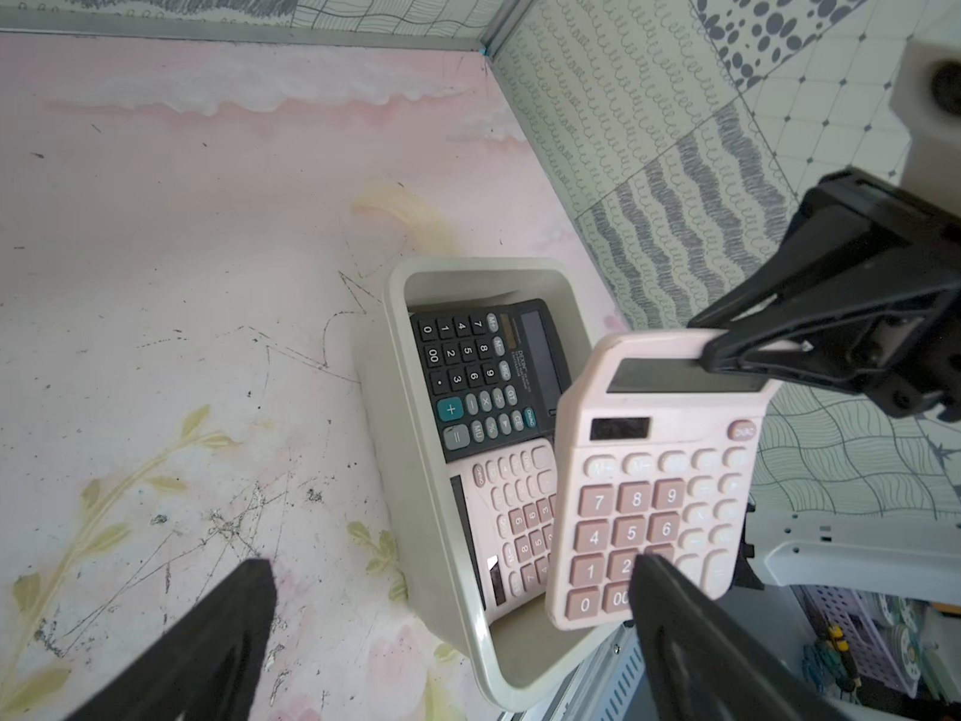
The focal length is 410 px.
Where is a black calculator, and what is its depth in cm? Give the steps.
Location: (494, 364)
Edge pixels: (481, 307), (512, 444)
Span in pixels = √((512 - 481)² + (444 - 307)²) = 140 px
True span ≈ 11.8 cm
Depth = focal length · true span / span in pixels = 410 · 11.8 / 140 = 34.6 cm
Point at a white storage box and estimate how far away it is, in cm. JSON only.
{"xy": [522, 654], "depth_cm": 29.0}
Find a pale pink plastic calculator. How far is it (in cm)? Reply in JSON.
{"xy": [658, 424], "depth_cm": 19.3}
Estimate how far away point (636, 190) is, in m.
0.689
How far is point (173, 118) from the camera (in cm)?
38.2
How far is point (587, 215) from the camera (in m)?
0.765
